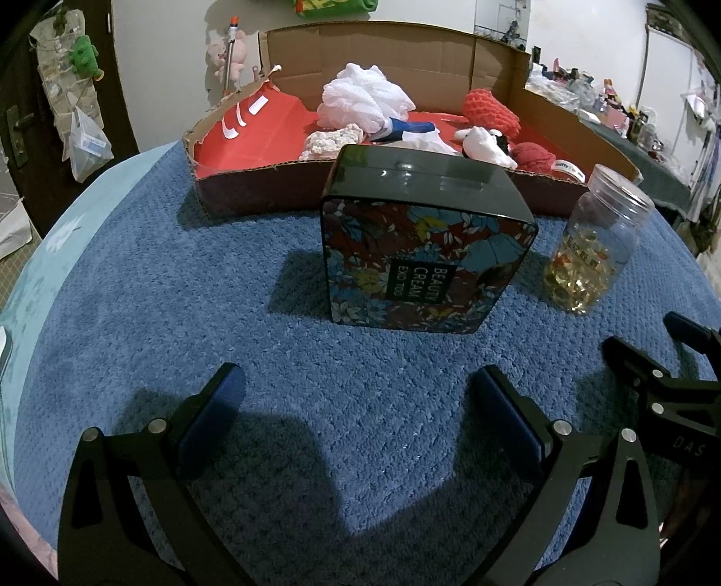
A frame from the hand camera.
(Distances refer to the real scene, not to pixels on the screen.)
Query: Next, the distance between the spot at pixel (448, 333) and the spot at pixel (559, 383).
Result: 62 millimeters
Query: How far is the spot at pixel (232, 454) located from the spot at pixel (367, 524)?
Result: 55 millimeters
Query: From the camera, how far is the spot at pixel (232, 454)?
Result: 82 millimeters
